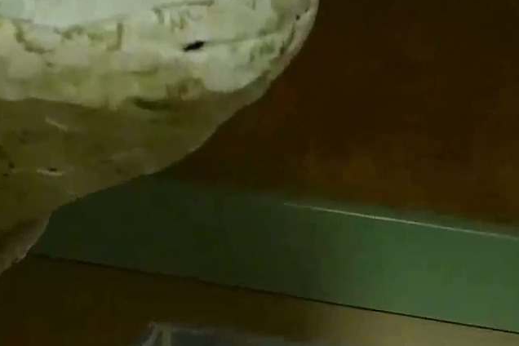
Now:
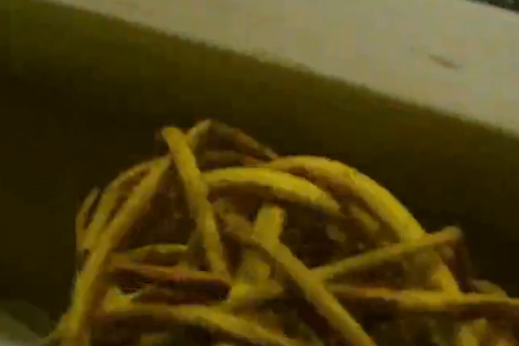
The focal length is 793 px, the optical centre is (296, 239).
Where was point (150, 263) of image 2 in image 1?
moved
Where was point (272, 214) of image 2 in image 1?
moved
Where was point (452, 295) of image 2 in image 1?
moved
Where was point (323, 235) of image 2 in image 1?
moved
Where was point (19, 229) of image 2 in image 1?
out of view
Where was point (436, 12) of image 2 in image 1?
out of view
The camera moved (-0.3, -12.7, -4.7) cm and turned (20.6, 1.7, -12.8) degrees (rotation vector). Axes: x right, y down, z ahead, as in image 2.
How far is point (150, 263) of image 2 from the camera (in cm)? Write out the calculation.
In image 1: it moved, so can't triangulate
Estimated depth ≈ 10.8 cm
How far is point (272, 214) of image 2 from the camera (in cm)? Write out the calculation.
In image 1: it moved, so can't triangulate
Estimated depth ≈ 10.8 cm
